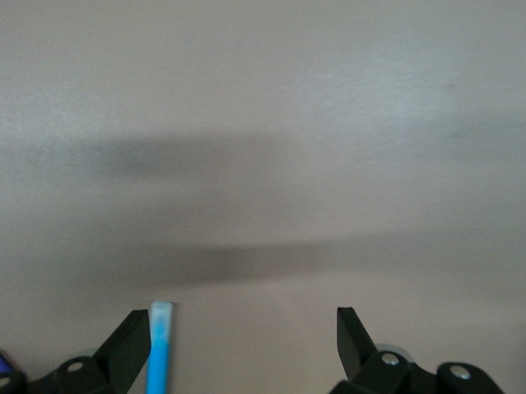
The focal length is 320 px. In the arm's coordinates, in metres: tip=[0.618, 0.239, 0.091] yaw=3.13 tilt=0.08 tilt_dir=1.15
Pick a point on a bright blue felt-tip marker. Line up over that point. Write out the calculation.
Bright blue felt-tip marker: pixel (161, 309)
Spot straight below the gripper: (254, 251)
Offset right in the picture ~ -0.077 m
Offset up in the picture ~ -0.050 m
Picture right, in the arm's axes = (cos(yaw), sin(yaw)) = (cos(3.13), sin(3.13)) = (-1.000, 0.012)
Picture up, in the arm's axes = (-sin(yaw), cos(yaw)) = (-0.012, -1.000)
Move = offset right * picture right + offset up * picture up = -0.077 * (-1.000, 0.012) + (-0.050) * (-0.012, -1.000) = (0.078, 0.049) m
New position = tip + move = (0.618, 0.239) + (0.078, 0.049) = (0.696, 0.288) m
Distance to move = sqrt(0.078**2 + 0.049**2) = 0.092 m
Already lined up (within 0.02 m)? 0.092 >= 0.02, so no
